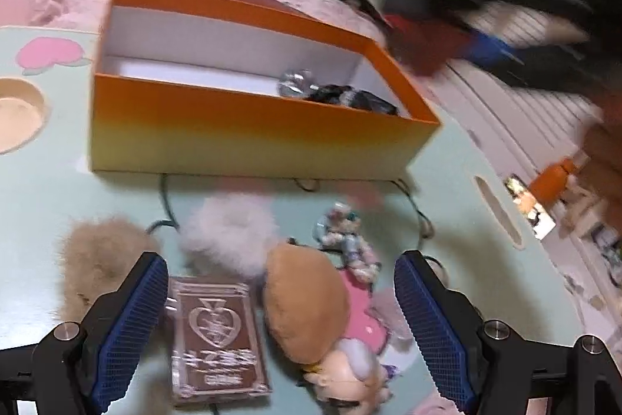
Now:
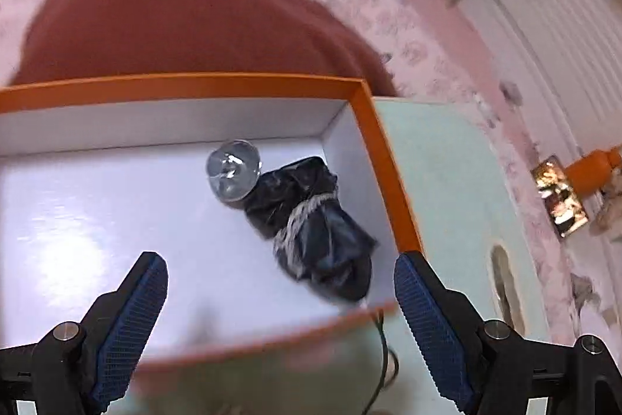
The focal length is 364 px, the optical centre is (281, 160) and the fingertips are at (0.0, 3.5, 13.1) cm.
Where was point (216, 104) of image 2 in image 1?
[284, 42]
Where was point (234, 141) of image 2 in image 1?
[294, 69]
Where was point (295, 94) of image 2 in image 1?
[332, 44]
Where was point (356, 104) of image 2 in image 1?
[368, 54]
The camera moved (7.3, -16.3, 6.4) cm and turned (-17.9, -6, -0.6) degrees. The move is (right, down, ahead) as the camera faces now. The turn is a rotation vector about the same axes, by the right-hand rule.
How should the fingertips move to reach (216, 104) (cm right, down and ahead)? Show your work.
In image 1: (284, 42)
Lens distortion: small
Without the rotation = (284, 42) rotated by (17.9, 6, 0.6) degrees = (329, -104)
Disparity in y = -104 - 104 = -208 px
Pixels from centre = -104 - 160 = -264 px
Depth = (focal length * move down - pixels from centre * move ahead) / disparity = (364 * (-16.3) - (-264) * 6.4) / (-208) = (-5933.2 - (-1689.6)) / (-208) = -4243.6 / (-208) = 20.4 cm
Right of the camera = (x - centre x) * depth / focal length = (216 - 281) * 20.4 / 364 = -3.6 cm
Down from the camera = (y - centre y) * depth / focal length = (104 - 160) * 20.4 / 364 = -3.1 cm
From the fingertips = (right, down, depth) - fingertips = (-3.6, -3.1, 20.4) - (0.0, 3.5, 13.1) = (-3.6, -6.6, 7.3) cm
Between the fingers? no
